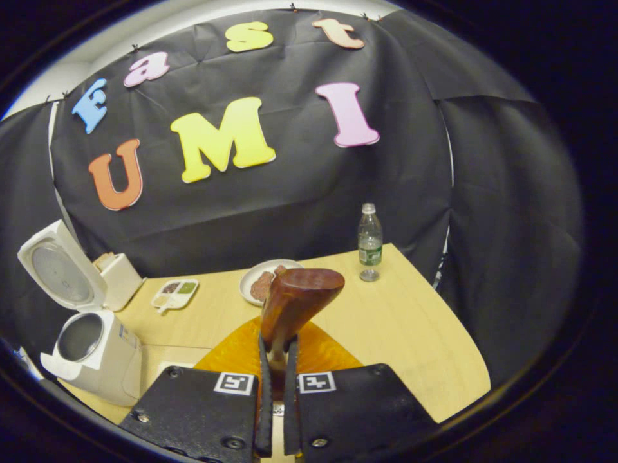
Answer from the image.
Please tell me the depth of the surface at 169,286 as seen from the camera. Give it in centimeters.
Somewhere near 60 centimeters.
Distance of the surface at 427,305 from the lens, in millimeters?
Roughly 413 millimeters.
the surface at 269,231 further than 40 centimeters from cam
yes
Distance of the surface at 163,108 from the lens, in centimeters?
It's about 52 centimeters away.
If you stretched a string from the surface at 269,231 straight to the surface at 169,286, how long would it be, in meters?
Just about 0.45 meters.
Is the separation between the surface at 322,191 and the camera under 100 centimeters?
yes
